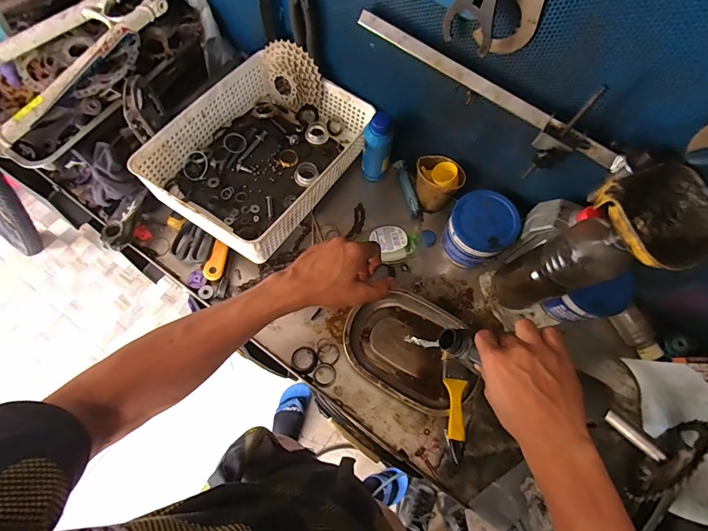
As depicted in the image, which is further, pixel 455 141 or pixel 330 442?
pixel 330 442

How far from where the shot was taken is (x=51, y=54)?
0.618m

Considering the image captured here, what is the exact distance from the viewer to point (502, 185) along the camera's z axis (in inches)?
23.16

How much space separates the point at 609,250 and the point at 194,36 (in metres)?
0.751

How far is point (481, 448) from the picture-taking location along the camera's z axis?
20.62 inches

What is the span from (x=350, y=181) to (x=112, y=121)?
414 millimetres

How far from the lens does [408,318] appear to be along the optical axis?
1.992 feet

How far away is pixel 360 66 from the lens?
0.571 m

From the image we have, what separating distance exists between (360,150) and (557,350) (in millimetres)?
448

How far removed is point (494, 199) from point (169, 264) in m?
0.552

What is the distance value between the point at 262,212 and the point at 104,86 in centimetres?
32.8

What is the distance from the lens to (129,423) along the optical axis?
36.0 cm

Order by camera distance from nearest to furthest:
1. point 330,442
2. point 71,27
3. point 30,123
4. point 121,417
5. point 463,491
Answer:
point 121,417 < point 463,491 < point 30,123 < point 71,27 < point 330,442

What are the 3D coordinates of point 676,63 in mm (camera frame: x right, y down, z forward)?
(309, -194, 351)

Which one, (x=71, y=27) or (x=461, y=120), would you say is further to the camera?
(x=71, y=27)

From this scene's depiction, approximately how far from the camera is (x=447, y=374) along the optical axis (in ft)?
1.831

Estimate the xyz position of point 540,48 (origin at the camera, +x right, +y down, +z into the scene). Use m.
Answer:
(0.206, -0.240, 0.404)

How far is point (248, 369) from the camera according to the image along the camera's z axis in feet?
4.167

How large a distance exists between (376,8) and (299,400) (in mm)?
1212

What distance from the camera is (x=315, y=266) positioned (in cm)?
43.1

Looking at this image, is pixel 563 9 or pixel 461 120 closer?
pixel 563 9

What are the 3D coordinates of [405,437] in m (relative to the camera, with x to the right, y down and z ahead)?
(0.077, 0.256, 0.542)

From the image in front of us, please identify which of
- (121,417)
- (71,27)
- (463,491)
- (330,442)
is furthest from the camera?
(330,442)
